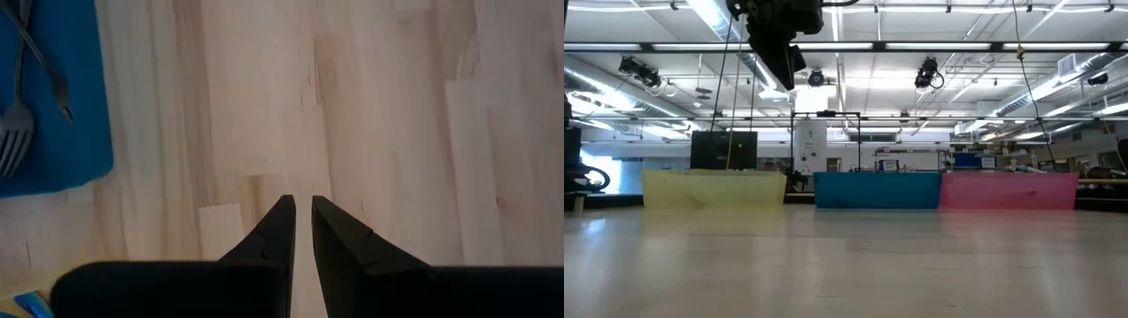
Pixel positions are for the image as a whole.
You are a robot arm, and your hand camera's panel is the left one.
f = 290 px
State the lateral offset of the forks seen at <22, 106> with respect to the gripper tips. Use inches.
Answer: Left: 9.9 inches
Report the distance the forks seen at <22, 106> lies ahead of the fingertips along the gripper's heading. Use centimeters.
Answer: 16.5 centimeters
